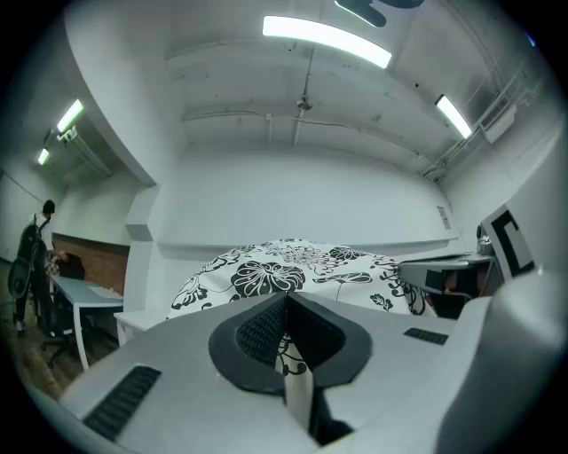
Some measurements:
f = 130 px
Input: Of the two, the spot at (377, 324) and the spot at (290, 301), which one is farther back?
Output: spot at (290, 301)
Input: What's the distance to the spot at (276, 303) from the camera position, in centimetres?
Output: 8.7
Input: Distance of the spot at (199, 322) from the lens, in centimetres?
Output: 5.7
